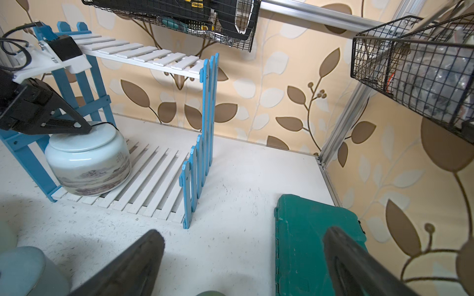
How far ahead, along the approach direction, is the green case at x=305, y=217 from the gripper fingers? -> 20.1 cm
Q: lateral offset of the green case from the end effector's fingertips. -> Right: 14.0 cm
